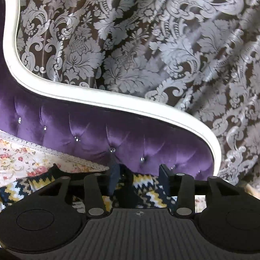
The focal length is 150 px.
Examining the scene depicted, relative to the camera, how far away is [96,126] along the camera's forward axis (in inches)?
13.83

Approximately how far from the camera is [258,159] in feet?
1.486

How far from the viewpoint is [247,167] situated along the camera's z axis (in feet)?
1.547

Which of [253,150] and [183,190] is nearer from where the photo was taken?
[183,190]

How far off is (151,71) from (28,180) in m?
0.360

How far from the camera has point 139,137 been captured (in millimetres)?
366

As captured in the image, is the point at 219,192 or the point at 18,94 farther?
the point at 18,94

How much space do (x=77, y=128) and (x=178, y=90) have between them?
27.6cm

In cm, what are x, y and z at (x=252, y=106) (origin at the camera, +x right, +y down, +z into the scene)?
(42.6, -8.8, 38.8)

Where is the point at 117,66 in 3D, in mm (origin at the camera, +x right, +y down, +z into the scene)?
(-33, -166, 365)

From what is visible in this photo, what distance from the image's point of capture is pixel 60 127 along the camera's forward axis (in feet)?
1.144

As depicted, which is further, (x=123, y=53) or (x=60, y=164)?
(x=123, y=53)

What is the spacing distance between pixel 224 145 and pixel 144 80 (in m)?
0.368

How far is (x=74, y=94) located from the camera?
1.060 feet

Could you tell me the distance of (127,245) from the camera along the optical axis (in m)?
0.041

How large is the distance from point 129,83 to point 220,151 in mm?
375

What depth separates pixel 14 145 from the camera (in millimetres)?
277

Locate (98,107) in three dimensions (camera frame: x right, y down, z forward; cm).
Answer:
(-7.3, -5.2, 34.0)

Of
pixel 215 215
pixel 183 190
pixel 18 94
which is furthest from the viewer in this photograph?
pixel 18 94

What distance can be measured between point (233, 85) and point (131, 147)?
1.127ft

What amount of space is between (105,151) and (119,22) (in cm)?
32.7

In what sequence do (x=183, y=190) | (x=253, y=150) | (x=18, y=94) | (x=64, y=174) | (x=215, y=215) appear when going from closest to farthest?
1. (x=215, y=215)
2. (x=183, y=190)
3. (x=64, y=174)
4. (x=18, y=94)
5. (x=253, y=150)

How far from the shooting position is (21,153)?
269 mm
